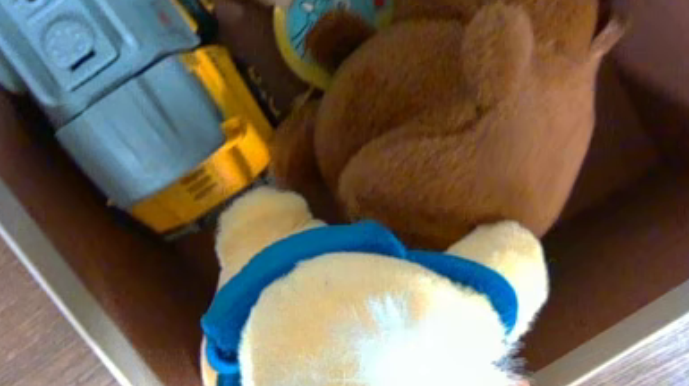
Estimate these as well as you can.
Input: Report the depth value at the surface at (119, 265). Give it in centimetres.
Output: 17.7 centimeters.
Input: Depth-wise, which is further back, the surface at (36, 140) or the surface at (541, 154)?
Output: My answer is the surface at (36, 140).
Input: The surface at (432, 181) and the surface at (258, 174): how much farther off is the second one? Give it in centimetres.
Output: The gap is 5.8 centimeters.
